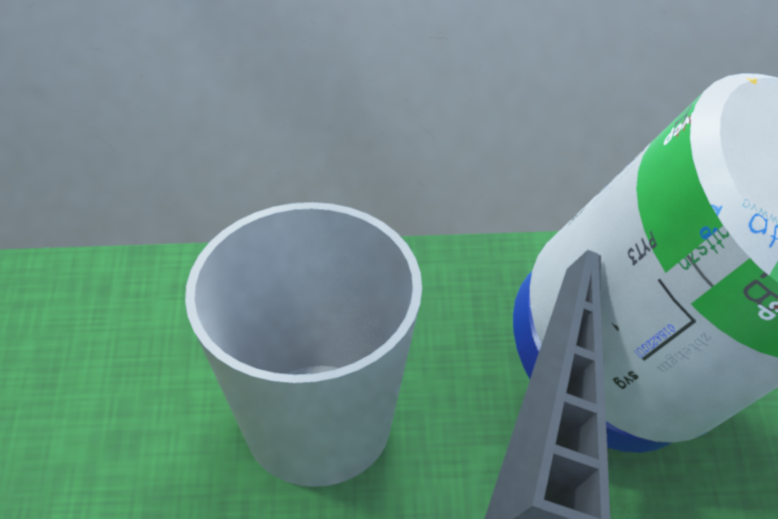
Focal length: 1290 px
(1) Is pixel <736, 79> out past 90 cm from the camera? (Y/N)
Solution: N
(2) Is pixel <366, 354> out past 30 cm from the camera? (Y/N)
Solution: Y
(3) Is pixel <406, 386> out past 20 cm from the camera? (Y/N)
Solution: Y
(4) Is the jar @ <679, 271> out past 94 cm from the camera? (Y/N)
Solution: N
(5) Is the cup @ <308, 322> out past 20 cm from the camera? (Y/N)
Solution: Y
(6) Is pixel <592, 374> out past 70 cm from the camera? (Y/N)
Solution: N
